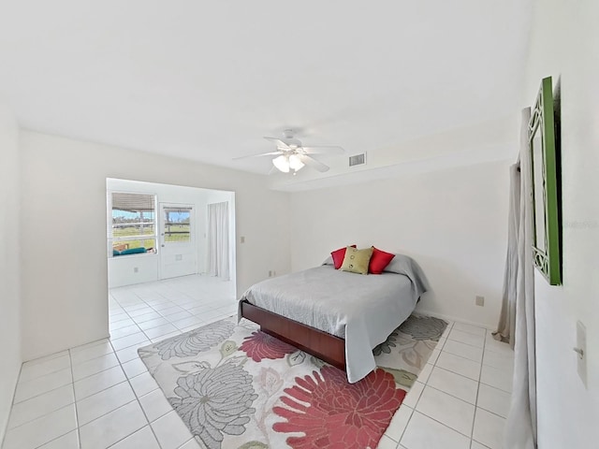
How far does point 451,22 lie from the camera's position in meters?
1.21

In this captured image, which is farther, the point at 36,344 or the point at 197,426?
the point at 36,344

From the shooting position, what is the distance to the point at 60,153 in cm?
256

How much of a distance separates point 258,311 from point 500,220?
10.0ft

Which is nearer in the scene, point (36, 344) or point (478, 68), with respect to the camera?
point (478, 68)

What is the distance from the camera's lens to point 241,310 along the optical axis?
9.55 feet

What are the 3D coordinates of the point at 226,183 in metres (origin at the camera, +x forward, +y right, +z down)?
(3.98, -1.25, -0.69)

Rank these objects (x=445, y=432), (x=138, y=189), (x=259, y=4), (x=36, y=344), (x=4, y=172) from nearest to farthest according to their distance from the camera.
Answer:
(x=259, y=4) → (x=445, y=432) → (x=4, y=172) → (x=36, y=344) → (x=138, y=189)

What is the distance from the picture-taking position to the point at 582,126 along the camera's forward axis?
0.54 metres

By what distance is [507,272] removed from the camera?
251cm

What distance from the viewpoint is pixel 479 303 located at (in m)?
2.95

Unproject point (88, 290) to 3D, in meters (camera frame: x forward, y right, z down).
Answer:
(2.73, -2.46, 0.77)

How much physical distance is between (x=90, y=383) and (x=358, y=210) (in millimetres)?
3846

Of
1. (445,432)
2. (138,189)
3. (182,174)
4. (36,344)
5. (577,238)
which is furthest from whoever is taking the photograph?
(138,189)

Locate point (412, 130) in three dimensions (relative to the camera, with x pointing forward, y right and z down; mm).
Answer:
(2631, 1267, -1056)

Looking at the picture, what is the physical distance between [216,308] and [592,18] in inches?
165

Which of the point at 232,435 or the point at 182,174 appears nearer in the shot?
the point at 232,435

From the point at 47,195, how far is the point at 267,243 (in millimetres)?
3080

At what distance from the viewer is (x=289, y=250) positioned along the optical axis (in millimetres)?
5148

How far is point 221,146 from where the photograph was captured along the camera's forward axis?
296 cm

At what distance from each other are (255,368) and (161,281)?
4403mm

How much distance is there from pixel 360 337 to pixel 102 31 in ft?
8.57

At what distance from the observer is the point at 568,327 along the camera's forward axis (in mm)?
691
